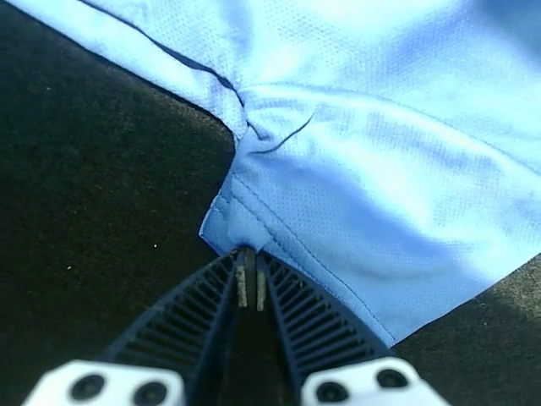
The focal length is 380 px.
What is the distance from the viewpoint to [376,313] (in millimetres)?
174

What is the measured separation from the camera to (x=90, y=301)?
0.19m

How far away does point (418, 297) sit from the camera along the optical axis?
171 millimetres

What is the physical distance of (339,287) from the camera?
0.17 meters

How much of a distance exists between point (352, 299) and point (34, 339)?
0.16 metres

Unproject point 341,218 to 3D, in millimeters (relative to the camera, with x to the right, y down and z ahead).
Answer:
(31, 8, 159)

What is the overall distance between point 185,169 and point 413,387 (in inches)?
4.86

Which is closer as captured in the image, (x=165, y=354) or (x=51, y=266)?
(x=165, y=354)

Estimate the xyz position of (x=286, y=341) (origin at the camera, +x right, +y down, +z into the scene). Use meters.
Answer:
(0.005, 0.034, 0.092)

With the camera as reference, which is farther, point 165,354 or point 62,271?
point 62,271

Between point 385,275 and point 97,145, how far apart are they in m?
0.14

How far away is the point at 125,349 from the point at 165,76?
0.10 meters

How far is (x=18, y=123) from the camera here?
6.37 inches

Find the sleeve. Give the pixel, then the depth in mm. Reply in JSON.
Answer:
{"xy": [330, 212], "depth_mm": 158}

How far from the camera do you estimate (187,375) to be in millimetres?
81

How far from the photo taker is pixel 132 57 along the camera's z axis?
0.15 meters

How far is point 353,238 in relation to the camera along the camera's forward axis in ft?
0.53
